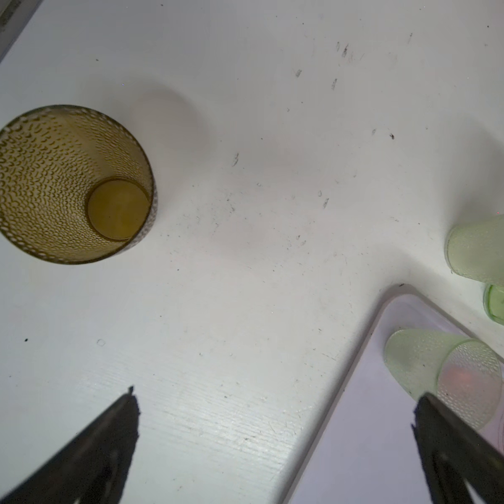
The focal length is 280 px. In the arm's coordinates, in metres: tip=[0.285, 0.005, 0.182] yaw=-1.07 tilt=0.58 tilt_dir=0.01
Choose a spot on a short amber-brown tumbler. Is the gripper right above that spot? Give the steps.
Short amber-brown tumbler: at (68, 187)
Spot straight below the gripper: (216, 312)
Error right in the picture ≈ -0.107 m
Error up in the picture ≈ 0.093 m
Picture right, in the arm's axes = (cos(yaw), sin(yaw)) = (cos(-1.07), sin(-1.07)) = (0.480, -0.877)
Picture up, in the arm's axes = (-sin(yaw), cos(yaw)) = (0.877, 0.480)
Move = error right × picture right + error up × picture up = -0.107 × (0.480, -0.877) + 0.093 × (0.877, 0.480) = (0.030, 0.138) m
Goal = tip + move = (0.285, 0.005) + (0.030, 0.138) = (0.315, 0.143) m
Length of the move = √(0.030² + 0.138²) = 0.141 m
Lined up (within 0.02 m)? 0.141 ≥ 0.02, so no
